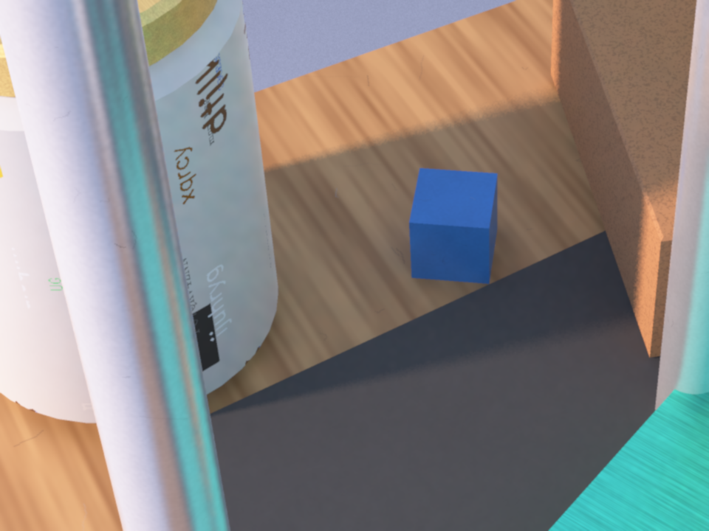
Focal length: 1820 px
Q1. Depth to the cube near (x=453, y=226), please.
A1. 19.4 in

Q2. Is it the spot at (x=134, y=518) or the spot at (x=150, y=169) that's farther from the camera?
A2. The spot at (x=134, y=518)

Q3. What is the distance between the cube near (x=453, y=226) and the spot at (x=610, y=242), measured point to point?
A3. 1.9 in

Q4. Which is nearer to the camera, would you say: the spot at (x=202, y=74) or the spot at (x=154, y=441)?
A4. The spot at (x=154, y=441)

